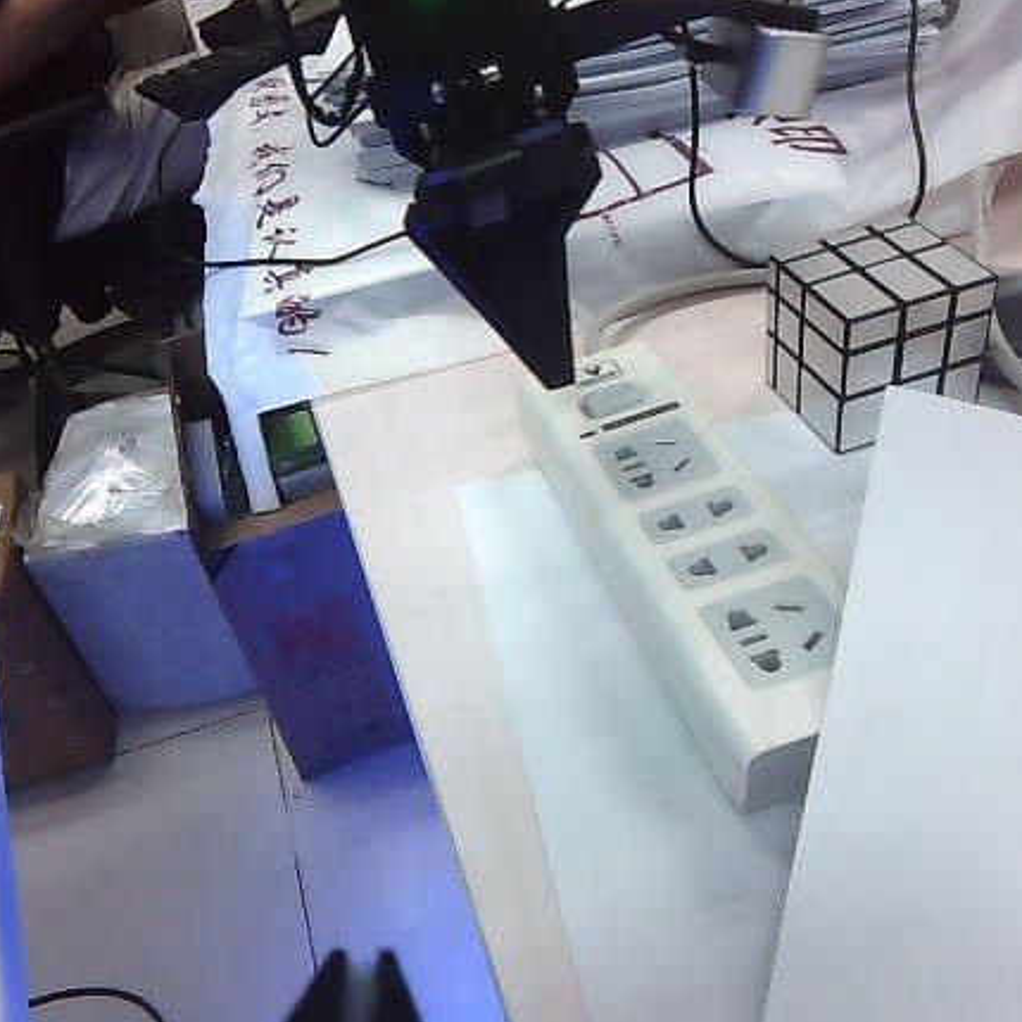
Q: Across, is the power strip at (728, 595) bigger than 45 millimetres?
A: Yes.
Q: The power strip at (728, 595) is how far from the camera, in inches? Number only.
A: 12.4
